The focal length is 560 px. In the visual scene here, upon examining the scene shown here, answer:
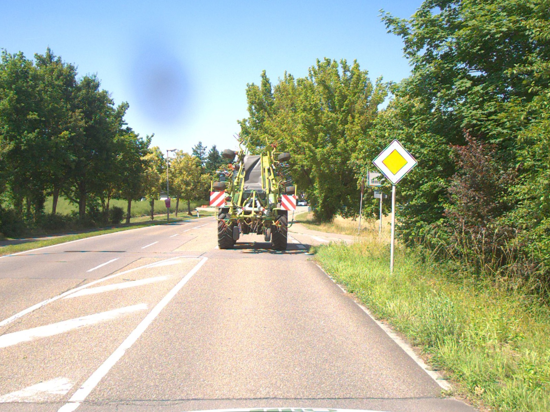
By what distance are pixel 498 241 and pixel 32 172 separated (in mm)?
32702

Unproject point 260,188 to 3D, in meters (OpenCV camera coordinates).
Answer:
(-0.42, -0.47, 15.84)

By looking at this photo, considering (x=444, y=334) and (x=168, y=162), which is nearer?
(x=444, y=334)

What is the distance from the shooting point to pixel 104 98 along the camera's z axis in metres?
37.7

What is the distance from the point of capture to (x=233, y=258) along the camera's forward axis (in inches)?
605

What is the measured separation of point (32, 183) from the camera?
35540 mm

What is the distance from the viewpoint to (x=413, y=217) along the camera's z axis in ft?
51.4

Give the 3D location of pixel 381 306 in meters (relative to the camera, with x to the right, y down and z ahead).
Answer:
(1.47, 1.33, 7.73)

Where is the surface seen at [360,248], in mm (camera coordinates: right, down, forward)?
(2636, 1233, 17108)

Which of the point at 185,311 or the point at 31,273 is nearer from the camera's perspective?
the point at 185,311

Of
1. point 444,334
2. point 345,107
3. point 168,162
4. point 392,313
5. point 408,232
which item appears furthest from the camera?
point 168,162

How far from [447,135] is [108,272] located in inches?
317

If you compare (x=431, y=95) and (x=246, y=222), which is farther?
(x=246, y=222)

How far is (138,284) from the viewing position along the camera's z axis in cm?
1031

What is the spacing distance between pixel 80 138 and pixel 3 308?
27.9 metres

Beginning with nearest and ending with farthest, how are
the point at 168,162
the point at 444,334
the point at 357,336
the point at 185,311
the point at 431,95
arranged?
the point at 444,334
the point at 357,336
the point at 185,311
the point at 431,95
the point at 168,162

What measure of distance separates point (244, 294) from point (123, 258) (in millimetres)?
6931

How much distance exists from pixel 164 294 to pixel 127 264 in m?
4.75

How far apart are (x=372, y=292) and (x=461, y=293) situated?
1.41 m

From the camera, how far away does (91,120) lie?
36660mm

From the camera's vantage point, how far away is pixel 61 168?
34522 millimetres

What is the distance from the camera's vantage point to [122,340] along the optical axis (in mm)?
6267

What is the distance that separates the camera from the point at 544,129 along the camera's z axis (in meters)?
4.50
